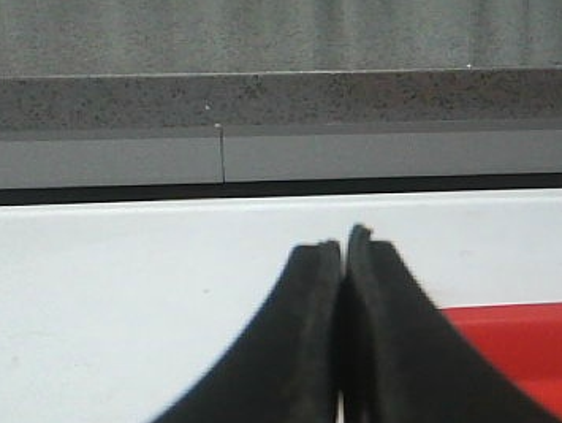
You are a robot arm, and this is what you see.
Question: The spot at pixel x=168, y=251 from the spot at pixel x=432, y=278, distance?
(A) 2.9 cm
(B) 5.2 cm
(C) 9.5 cm
(D) 17.0 cm
Answer: (D) 17.0 cm

Question: Camera-wise, the spot at pixel x=62, y=366 or the spot at pixel x=299, y=125, which is closer?
(A) the spot at pixel x=299, y=125
(B) the spot at pixel x=62, y=366
Answer: (B) the spot at pixel x=62, y=366

Question: For this image, determine the depth of the spot at pixel x=529, y=190.
(A) 26.1 cm
(B) 56.7 cm
Answer: (B) 56.7 cm

Question: Is it the spot at pixel x=360, y=388 or the spot at pixel x=432, y=278 that's farther from the camera?
(A) the spot at pixel x=360, y=388
(B) the spot at pixel x=432, y=278
Answer: (B) the spot at pixel x=432, y=278

Question: How far apart, point to point, are the spot at pixel x=529, y=190 and the spot at pixel x=360, y=388?
(A) 25.3 cm
(B) 12.7 cm
(C) 50.3 cm
Answer: (C) 50.3 cm

Question: Camera-wise, the spot at pixel x=122, y=369 or the spot at pixel x=168, y=251, which is closer?
(A) the spot at pixel x=122, y=369
(B) the spot at pixel x=168, y=251
Answer: (A) the spot at pixel x=122, y=369

Question: Estimate how far the spot at pixel x=62, y=366 lies from the spot at pixel x=299, y=125 in the physical scene.
(A) 45.0 cm
(B) 22.4 cm
Answer: (B) 22.4 cm

